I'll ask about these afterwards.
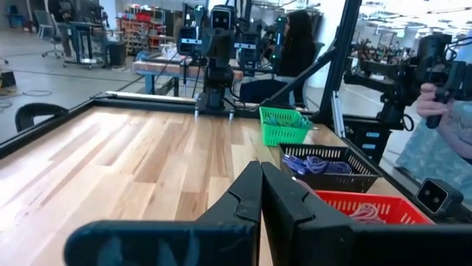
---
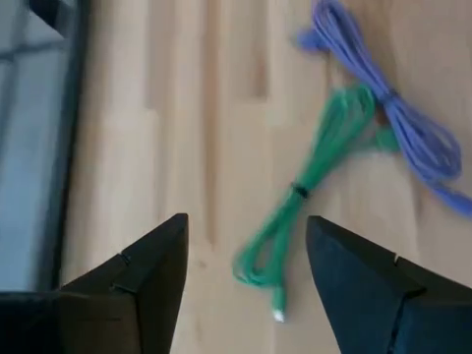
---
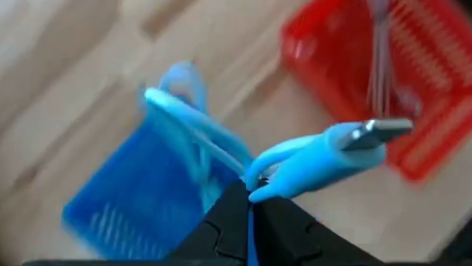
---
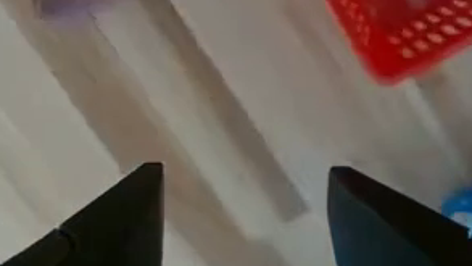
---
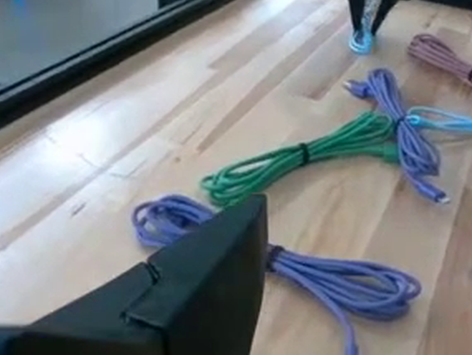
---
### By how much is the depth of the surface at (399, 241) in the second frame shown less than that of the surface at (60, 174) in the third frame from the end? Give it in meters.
0.04 m

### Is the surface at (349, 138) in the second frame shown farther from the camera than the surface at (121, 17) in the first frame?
No

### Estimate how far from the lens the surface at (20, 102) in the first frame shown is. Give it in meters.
Approx. 2.70 m

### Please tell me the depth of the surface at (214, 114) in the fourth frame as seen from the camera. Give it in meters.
Approx. 0.31 m

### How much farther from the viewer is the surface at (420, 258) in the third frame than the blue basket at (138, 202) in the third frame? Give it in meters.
Approx. 0.06 m

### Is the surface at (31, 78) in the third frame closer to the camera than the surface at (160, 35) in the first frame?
Yes

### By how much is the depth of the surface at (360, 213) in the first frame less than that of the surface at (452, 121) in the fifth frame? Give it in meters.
0.09 m

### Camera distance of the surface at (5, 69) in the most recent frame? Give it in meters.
Approx. 2.47 m

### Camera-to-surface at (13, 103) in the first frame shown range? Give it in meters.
Approx. 2.67 m

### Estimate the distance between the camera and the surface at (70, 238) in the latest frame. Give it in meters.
Approx. 0.34 m

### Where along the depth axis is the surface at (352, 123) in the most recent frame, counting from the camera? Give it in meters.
Approx. 0.42 m

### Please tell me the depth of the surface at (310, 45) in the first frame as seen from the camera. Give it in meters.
Approx. 2.22 m

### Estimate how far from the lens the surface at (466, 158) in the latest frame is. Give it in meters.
Approx. 0.39 m

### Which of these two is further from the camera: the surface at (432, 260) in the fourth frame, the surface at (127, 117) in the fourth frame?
The surface at (127, 117) in the fourth frame

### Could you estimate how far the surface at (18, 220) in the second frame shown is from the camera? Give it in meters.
Approx. 0.36 m

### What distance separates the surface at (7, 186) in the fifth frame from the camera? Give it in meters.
Approx. 0.38 m

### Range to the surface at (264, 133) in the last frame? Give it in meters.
Approx. 0.43 m

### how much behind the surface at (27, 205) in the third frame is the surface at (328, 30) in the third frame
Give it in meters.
Approx. 0.04 m

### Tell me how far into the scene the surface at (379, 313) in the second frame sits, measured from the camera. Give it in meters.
Approx. 0.07 m

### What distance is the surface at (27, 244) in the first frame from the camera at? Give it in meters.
Approx. 0.27 m

